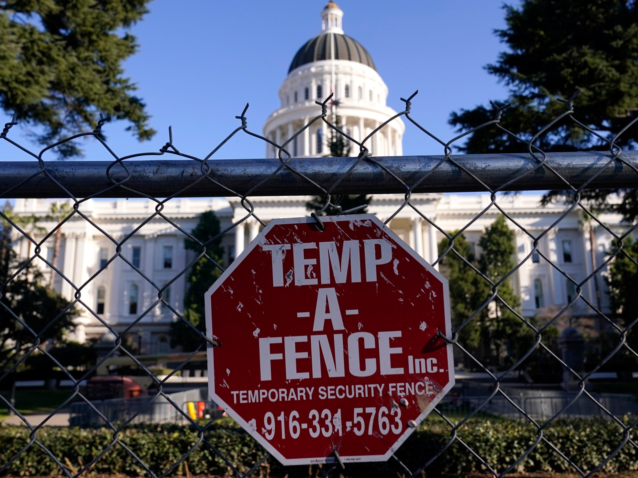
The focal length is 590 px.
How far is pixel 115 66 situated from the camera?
48.3ft

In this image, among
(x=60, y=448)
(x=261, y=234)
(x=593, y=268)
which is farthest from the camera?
(x=593, y=268)

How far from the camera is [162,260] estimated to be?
54.9 metres

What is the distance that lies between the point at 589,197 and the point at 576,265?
43.2m

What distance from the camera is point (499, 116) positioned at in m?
1.48

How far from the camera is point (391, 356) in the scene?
1.33 meters

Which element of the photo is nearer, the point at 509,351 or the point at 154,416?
the point at 154,416

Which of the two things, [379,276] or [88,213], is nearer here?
[379,276]

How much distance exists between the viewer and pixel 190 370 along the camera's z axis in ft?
116

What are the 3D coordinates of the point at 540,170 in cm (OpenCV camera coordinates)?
(56, -17, 154)

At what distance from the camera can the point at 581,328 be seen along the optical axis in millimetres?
43988

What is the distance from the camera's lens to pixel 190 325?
1535 millimetres

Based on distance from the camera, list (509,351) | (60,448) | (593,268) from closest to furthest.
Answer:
(60,448), (509,351), (593,268)

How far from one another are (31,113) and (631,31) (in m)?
13.7

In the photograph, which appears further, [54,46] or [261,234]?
[54,46]

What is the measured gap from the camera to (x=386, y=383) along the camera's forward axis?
1322 mm

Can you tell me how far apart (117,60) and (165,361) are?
2339 cm

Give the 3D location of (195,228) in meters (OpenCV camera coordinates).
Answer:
(-10.40, -0.91, 49.53)

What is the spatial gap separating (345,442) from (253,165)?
0.69 m

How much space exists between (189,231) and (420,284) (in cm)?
4904

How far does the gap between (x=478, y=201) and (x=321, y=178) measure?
169ft

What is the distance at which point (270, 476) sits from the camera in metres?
7.96

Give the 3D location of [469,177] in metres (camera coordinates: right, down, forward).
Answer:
(0.38, -0.16, 1.52)
